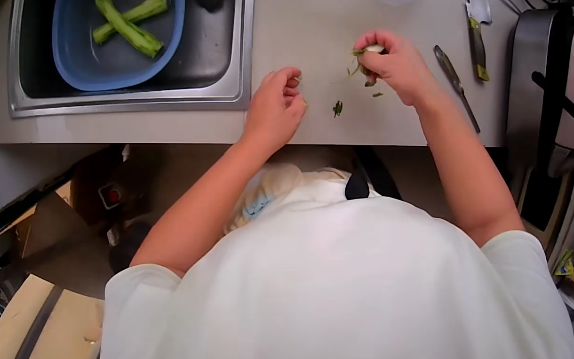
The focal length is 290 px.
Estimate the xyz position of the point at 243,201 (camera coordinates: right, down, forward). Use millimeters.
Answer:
(-66, 34, 437)

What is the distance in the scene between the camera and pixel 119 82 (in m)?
0.478

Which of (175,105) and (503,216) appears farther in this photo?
(175,105)

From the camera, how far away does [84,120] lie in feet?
1.275

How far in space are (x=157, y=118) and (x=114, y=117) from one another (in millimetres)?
84

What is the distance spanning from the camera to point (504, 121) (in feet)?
1.647

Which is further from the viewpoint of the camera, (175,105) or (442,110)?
(175,105)

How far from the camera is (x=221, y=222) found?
1.106 ft

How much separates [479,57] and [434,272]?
458 millimetres

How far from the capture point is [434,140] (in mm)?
332

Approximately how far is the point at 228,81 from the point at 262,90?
0.091 m

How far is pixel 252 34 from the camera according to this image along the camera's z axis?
400 mm

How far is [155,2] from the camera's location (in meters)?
0.473

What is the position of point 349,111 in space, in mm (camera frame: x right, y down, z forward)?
(103, -111, 460)

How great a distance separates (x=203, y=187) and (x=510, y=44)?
657 mm

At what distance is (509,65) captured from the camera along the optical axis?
0.448m

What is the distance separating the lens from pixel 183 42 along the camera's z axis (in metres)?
0.552

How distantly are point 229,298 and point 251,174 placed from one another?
0.588 feet

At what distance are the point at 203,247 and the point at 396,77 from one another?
0.998 feet

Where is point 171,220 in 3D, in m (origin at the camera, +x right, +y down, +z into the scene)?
(-0.141, 0.052, 0.334)
